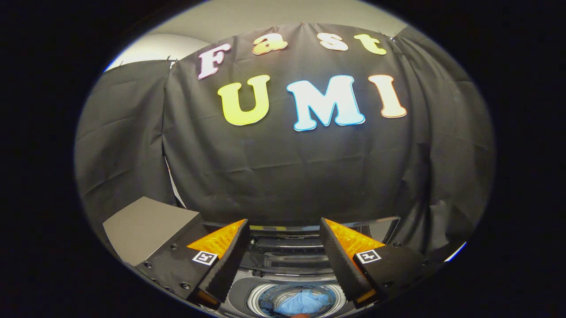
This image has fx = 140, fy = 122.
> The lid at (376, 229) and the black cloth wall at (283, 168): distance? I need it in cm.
About 62.7 centimeters.
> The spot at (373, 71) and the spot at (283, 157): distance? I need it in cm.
About 80.1 centimeters.
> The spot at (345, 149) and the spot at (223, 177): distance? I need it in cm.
About 72.2 centimeters.
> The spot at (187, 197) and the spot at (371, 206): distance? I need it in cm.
About 123.4 centimeters.
